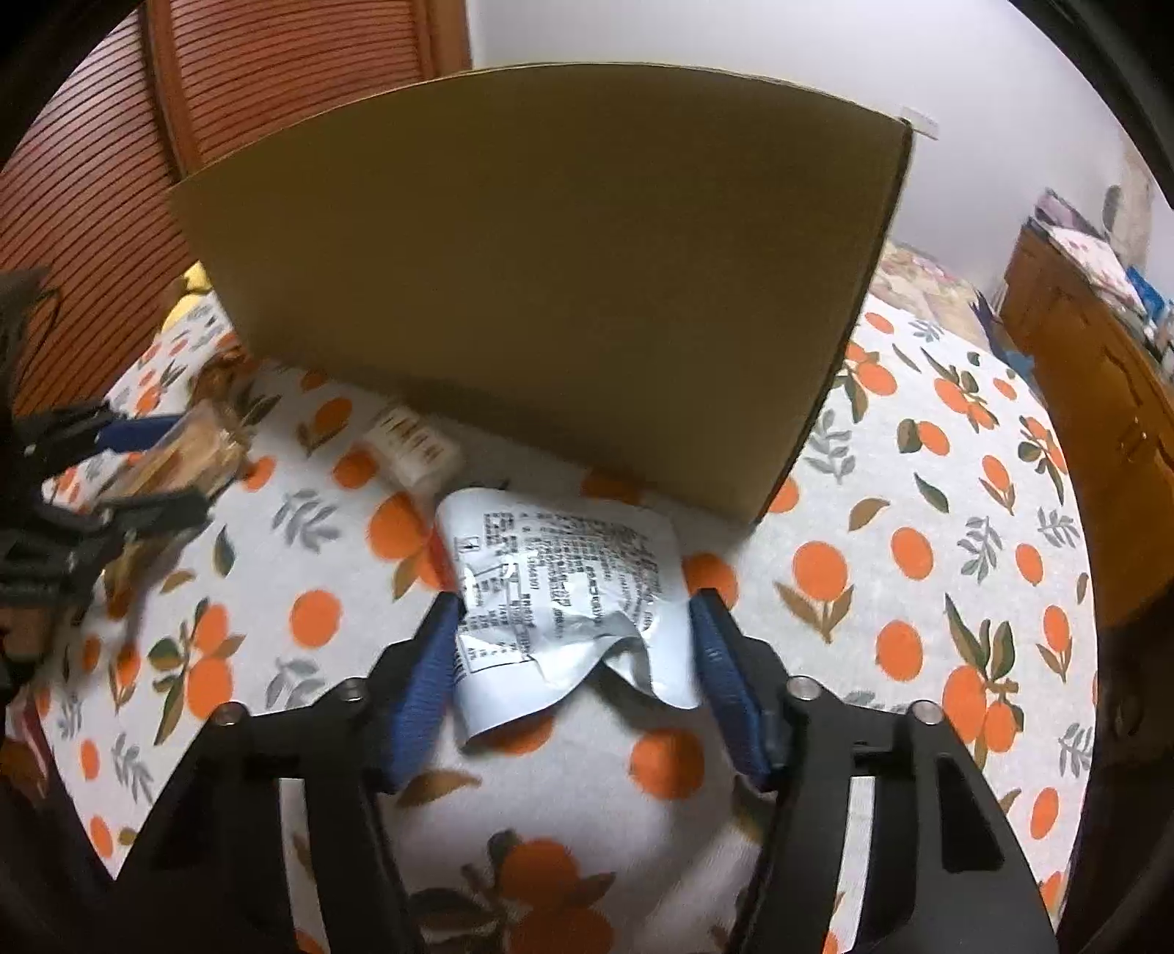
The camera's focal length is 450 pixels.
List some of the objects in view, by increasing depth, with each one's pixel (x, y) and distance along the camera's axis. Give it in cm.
1. brown cardboard box: [659, 276]; 8.4 cm
2. small white box: [420, 458]; 14.1 cm

